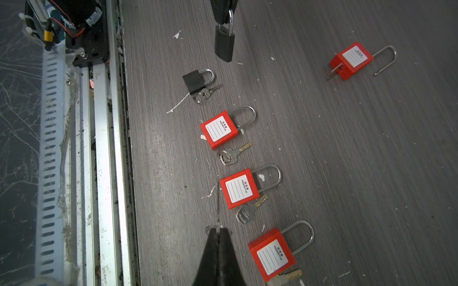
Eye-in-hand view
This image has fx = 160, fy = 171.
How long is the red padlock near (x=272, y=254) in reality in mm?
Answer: 91mm
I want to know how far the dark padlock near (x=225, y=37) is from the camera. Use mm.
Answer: 183mm
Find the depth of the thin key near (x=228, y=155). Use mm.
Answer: 246mm
